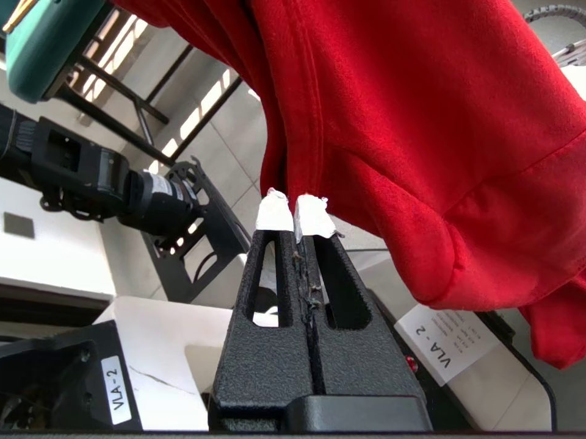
- pixel <3, 384> distance to camera: 22.6 cm
- lens-to-pixel <66, 367> distance: 24.3 cm
- far object pixel <43, 378> vs pixel <259, 134>: pixel <259, 134>
